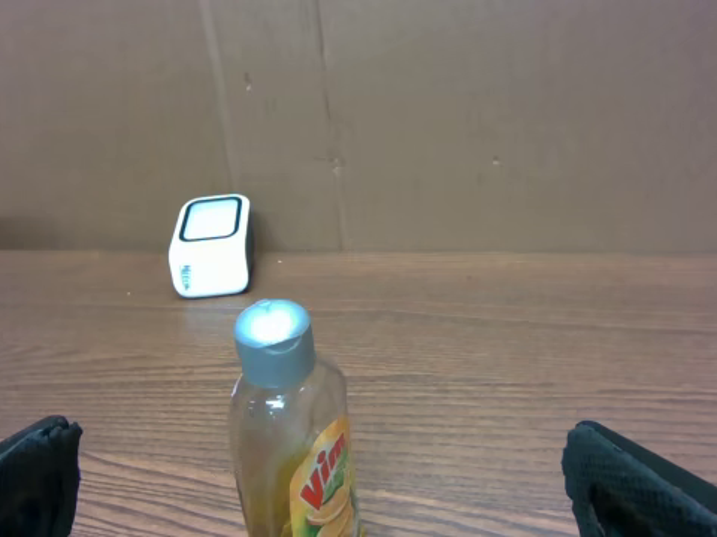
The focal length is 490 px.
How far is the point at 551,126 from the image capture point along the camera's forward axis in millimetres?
543

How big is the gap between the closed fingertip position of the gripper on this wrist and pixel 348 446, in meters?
0.130

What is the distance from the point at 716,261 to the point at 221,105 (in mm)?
604

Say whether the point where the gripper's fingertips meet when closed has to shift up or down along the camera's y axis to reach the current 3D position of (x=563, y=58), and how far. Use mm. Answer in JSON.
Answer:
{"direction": "up", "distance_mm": 253}

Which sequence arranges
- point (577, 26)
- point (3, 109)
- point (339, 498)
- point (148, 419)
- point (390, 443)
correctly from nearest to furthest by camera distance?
point (339, 498) → point (390, 443) → point (148, 419) → point (577, 26) → point (3, 109)

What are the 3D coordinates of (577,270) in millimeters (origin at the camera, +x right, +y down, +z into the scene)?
(245, 2, 554)

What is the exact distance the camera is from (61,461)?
0.087 metres

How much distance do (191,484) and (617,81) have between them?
545mm

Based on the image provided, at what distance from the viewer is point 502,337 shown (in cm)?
44.7

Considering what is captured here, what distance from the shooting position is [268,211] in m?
0.659

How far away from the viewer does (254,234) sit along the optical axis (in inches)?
26.78

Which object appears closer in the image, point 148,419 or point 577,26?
point 148,419

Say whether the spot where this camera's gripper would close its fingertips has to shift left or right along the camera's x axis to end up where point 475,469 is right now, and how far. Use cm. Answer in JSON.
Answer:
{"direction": "right", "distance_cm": 8.1}

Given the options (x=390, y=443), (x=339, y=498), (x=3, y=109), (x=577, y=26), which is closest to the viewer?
(x=339, y=498)

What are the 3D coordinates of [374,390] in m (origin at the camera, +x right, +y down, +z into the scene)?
(0.012, 0.099, 0.394)

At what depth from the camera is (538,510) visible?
0.941 ft

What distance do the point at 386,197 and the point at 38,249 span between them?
588mm

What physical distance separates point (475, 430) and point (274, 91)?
45.0 cm

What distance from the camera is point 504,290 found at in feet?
1.732

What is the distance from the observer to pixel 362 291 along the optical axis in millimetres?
549

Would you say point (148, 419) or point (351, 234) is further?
point (351, 234)

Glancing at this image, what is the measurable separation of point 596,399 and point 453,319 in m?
0.150

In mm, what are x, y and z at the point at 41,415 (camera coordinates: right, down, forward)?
(-268, 124, 393)

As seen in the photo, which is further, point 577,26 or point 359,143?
point 359,143

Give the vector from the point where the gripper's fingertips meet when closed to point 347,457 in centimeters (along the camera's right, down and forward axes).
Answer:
(0.0, 5.0, 12.2)

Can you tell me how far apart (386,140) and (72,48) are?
436 millimetres

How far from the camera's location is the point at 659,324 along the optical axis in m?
0.449
